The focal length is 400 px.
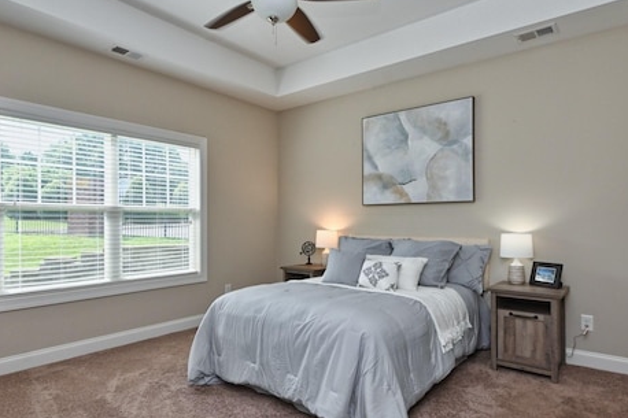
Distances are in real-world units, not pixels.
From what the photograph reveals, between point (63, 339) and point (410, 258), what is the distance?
311cm

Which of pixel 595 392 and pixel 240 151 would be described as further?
pixel 240 151

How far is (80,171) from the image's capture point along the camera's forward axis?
3.72m

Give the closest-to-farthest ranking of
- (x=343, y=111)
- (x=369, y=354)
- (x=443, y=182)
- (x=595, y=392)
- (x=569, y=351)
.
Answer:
(x=369, y=354), (x=595, y=392), (x=569, y=351), (x=443, y=182), (x=343, y=111)

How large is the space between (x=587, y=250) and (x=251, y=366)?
2792mm

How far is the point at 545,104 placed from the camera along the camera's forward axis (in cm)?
348

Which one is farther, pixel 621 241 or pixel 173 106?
pixel 173 106

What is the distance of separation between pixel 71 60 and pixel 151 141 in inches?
37.1

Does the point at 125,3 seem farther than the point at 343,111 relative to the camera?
No

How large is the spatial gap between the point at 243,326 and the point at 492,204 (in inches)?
99.5

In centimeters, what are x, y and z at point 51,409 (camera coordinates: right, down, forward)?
(-166, 127, 253)

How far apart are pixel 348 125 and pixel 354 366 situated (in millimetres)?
3305

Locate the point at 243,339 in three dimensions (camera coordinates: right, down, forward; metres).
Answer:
(-0.47, 0.88, 2.69)

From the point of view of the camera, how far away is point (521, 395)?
8.58 feet

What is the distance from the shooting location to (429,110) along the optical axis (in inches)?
162

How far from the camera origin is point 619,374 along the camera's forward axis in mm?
2949

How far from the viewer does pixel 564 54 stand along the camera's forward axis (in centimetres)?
340

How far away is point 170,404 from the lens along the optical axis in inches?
101

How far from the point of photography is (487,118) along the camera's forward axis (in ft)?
12.4

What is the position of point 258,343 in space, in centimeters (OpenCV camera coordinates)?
(-36, 88, 260)

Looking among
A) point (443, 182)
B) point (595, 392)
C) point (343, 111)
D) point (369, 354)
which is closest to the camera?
point (369, 354)

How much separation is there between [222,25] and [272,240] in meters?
3.08

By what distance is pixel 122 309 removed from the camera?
3.94m
